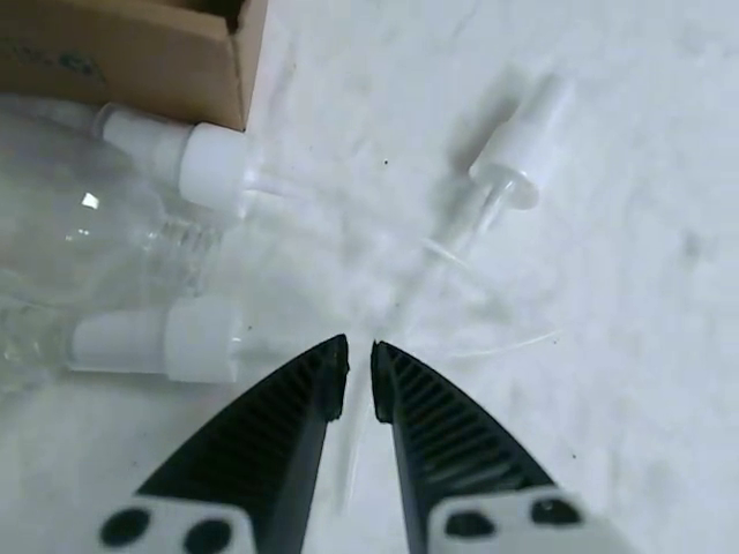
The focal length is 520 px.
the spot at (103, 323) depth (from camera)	13.6 cm.
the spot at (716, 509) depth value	16.1 cm.
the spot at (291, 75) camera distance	16.0 cm.
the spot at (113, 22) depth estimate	10.5 cm.
